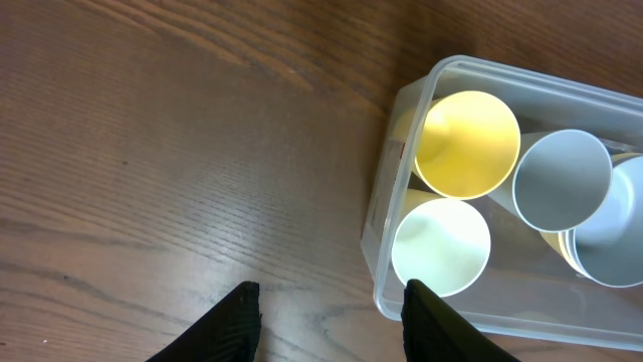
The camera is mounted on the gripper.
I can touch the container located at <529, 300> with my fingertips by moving 230 mm to the right, 206 mm down and 196 mm forward.
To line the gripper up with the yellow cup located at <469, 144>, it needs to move 122 mm to the right.
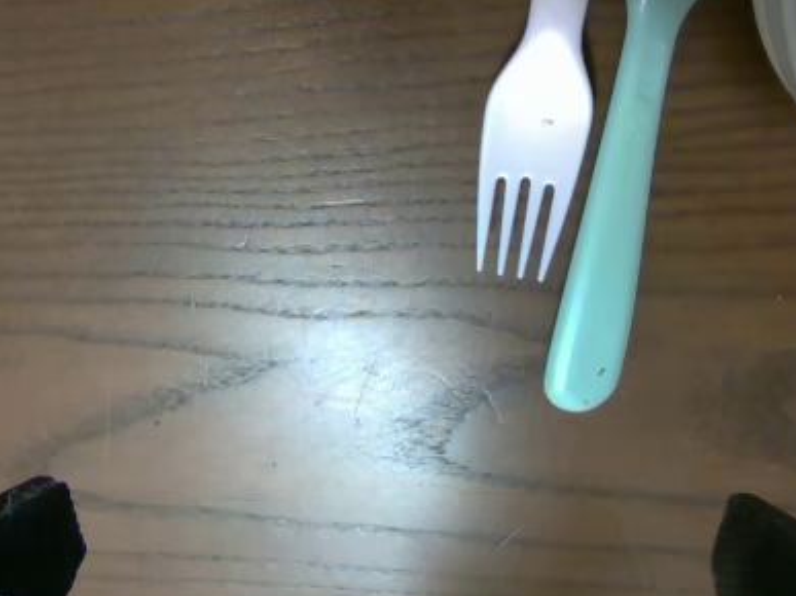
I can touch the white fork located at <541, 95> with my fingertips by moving 36 mm to the right, 49 mm up and 90 mm forward.
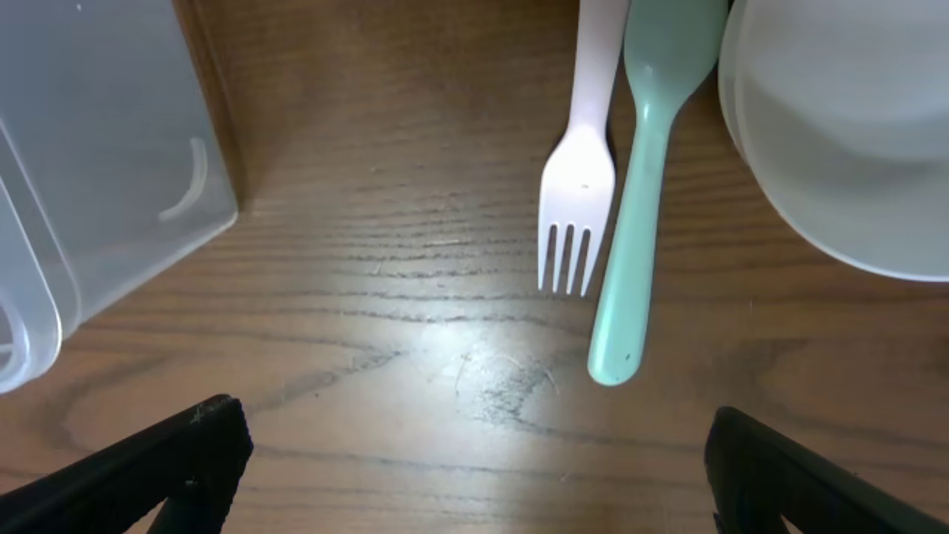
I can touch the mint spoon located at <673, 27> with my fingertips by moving 65 mm to the right, 77 mm up and 99 mm forward.
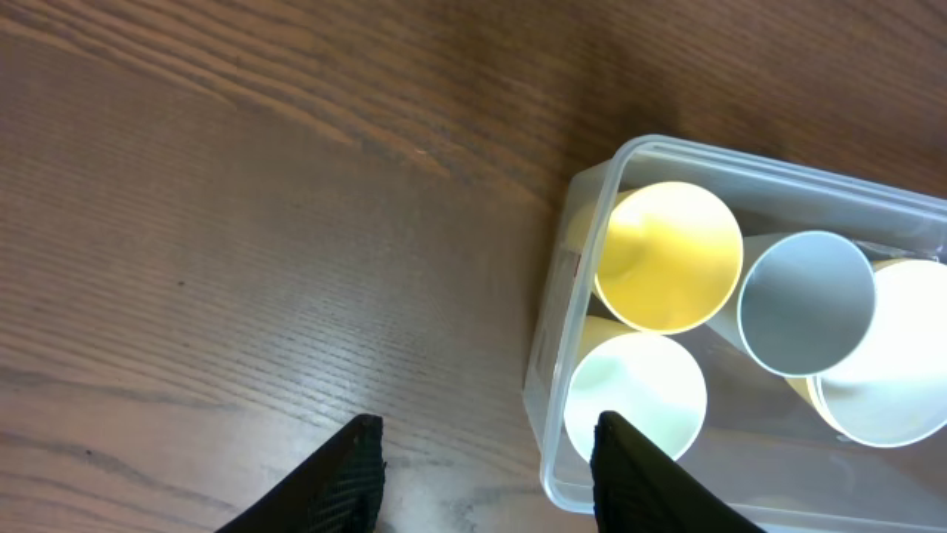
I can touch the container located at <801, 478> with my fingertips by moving 250 mm to the right, 236 mm down and 188 mm forward.
